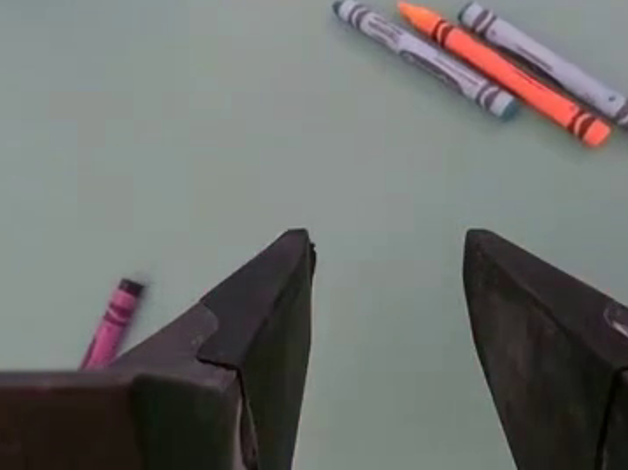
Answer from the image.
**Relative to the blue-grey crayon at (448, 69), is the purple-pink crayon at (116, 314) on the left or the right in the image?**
left

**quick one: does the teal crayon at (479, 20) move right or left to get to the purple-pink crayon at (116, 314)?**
left

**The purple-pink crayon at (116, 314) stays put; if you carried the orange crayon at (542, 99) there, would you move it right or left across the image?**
left

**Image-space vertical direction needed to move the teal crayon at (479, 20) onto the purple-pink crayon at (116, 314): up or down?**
down

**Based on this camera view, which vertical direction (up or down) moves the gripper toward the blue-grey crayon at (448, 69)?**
up

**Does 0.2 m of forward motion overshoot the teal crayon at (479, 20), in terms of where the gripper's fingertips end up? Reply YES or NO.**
YES

